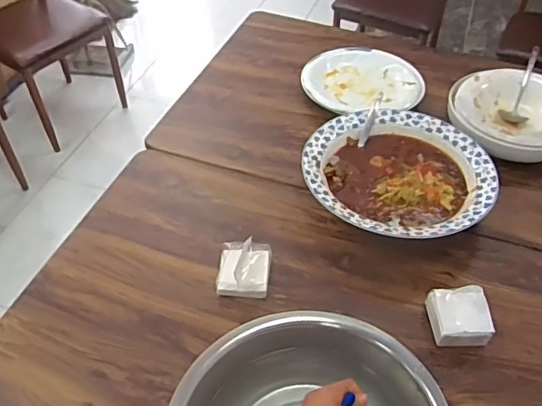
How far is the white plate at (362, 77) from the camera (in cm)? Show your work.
Edges: (301, 85), (422, 77)
Real span ≈ 30.5 cm
Apparent span = √((422 − 301)² + (85 − 77)²) = 121 px
Focal length ≈ 530 px
Distance = focal length × real span ÷ apparent span = 530 × 30.5 ÷ 121 = 133.6 cm
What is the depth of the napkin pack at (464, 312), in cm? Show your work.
Edges: (427, 316), (492, 316)
Real span ≈ 10.9 cm
Apparent span = 492 − 427 = 65 px
Distance = focal length × real span ÷ apparent span = 530 × 10.9 ÷ 65 = 88.9 cm
